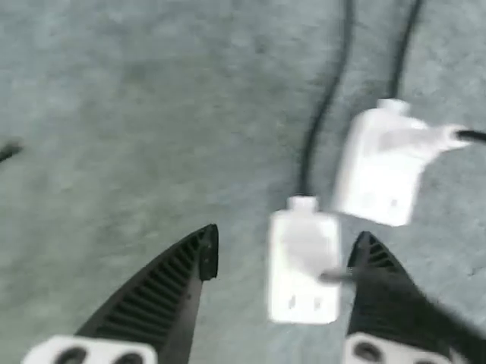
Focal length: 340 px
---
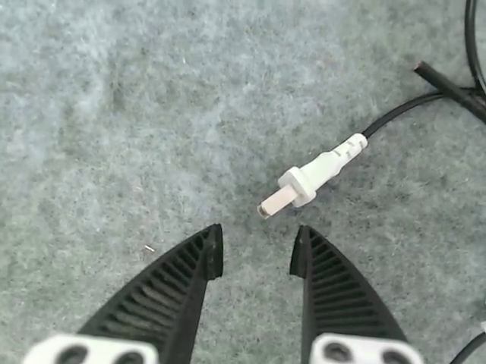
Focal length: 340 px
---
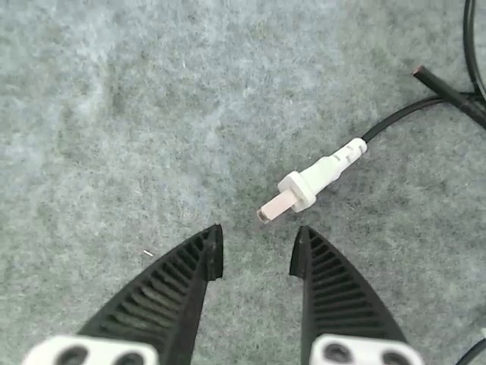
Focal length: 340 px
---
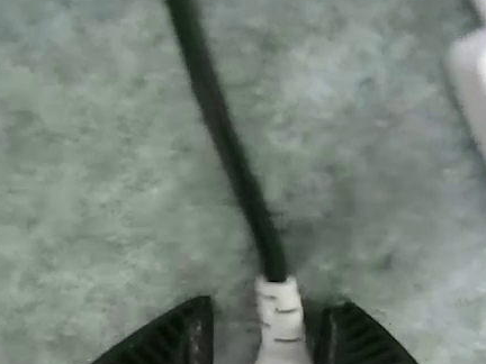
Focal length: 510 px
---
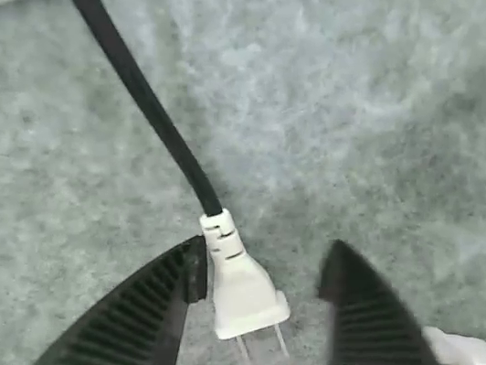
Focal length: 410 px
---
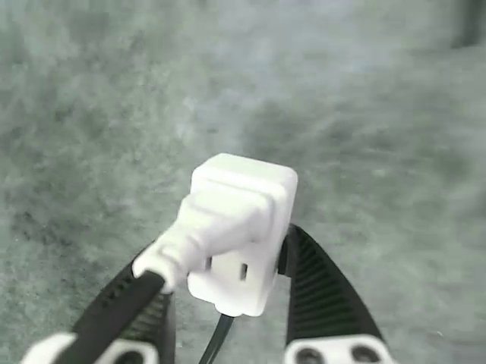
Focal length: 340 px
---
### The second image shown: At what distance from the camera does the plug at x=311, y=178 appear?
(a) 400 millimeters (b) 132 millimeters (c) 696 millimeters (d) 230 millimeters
b

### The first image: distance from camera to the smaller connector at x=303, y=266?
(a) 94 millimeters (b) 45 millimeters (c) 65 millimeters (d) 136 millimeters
d

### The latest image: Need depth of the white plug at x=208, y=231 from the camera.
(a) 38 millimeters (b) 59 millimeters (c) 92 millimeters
c

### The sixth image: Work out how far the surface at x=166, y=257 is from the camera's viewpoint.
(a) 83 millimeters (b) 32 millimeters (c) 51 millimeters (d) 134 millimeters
a

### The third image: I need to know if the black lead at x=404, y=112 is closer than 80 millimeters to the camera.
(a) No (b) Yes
a

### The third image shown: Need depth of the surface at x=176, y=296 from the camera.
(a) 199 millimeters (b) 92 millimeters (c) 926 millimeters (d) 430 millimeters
b

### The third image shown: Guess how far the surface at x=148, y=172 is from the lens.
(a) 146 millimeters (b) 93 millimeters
a

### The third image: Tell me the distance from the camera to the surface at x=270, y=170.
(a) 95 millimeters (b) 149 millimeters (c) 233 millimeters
b

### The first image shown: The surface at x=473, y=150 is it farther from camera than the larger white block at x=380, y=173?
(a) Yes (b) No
a

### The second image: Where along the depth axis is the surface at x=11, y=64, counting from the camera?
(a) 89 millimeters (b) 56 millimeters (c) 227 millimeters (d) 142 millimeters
d

